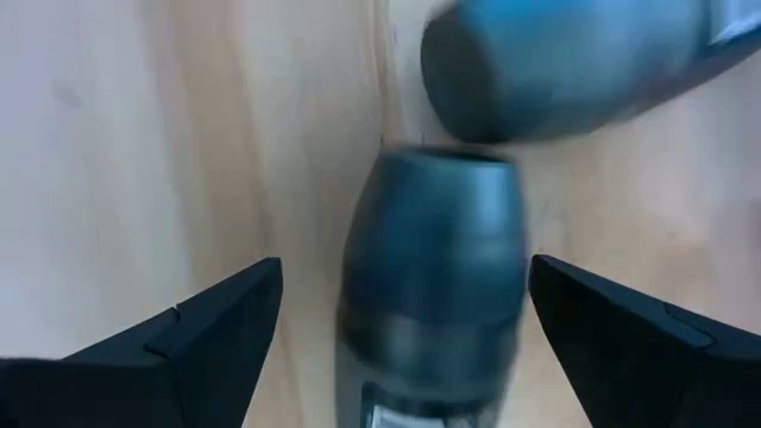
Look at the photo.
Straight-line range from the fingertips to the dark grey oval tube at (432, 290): 3 centimetres.
